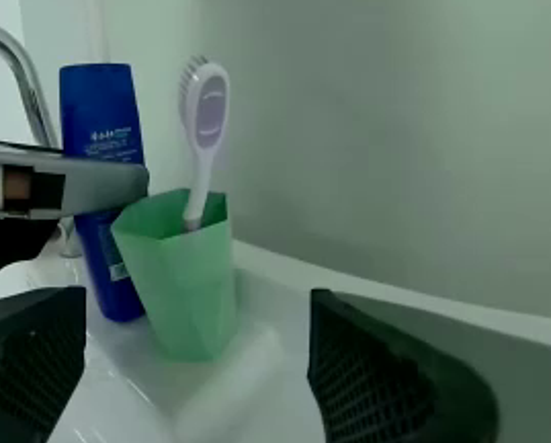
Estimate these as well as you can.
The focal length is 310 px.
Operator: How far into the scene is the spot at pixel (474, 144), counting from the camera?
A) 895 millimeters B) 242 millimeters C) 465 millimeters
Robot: B
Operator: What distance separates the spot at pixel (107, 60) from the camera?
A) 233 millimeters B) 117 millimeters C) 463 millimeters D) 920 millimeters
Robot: C
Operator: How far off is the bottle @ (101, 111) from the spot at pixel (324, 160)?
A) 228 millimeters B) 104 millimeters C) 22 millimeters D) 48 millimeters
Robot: A
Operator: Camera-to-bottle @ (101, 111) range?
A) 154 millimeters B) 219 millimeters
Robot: A
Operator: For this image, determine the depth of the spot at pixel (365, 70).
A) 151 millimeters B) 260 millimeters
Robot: B
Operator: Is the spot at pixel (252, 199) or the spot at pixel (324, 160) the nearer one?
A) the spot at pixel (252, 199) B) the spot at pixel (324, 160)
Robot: B
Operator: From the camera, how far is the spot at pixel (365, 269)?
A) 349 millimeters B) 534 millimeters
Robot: A
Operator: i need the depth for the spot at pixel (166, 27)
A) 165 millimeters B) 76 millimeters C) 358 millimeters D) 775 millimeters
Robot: C
